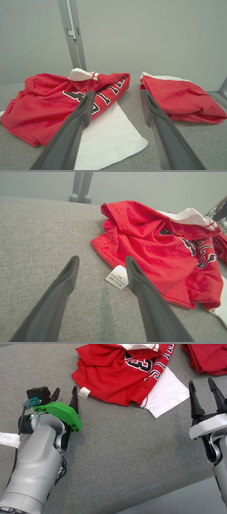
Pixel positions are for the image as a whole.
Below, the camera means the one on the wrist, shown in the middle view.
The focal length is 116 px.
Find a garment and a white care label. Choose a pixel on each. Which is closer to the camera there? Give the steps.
Garment: pixel (158, 259), depth ≈ 16.9 cm
White care label: pixel (117, 279), depth ≈ 14.7 cm
Compare the depths: 14.7 < 16.9
Closer: white care label
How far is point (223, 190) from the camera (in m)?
0.762
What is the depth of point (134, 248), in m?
0.186
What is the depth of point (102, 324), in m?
0.121
